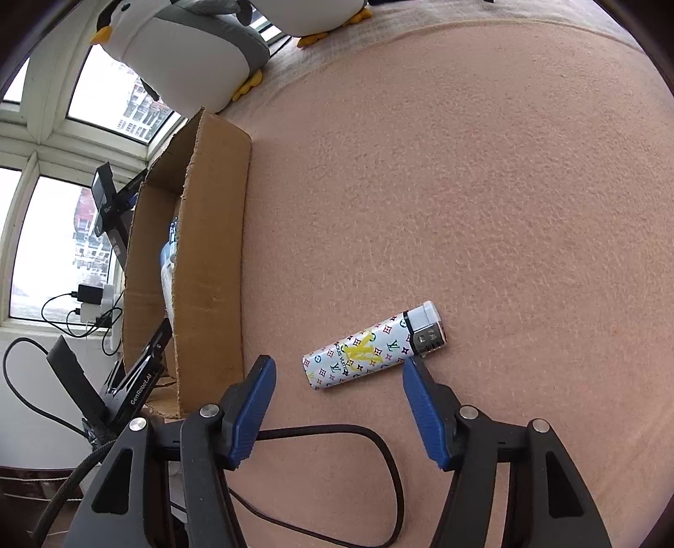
Of the point at <526, 348> and the point at <217, 345>, the camera is farther from the point at <217, 345>.
The point at <316, 235> is at a depth of 16.3 cm.
In this image, the depth of the point at <180, 173> is roughly 24.4 cm.
Comparing the point at <199, 84> with the point at <409, 210>, the object at greater depth is the point at <199, 84>.
The distance between the lens and the point at <217, 223> is 17.7 cm.
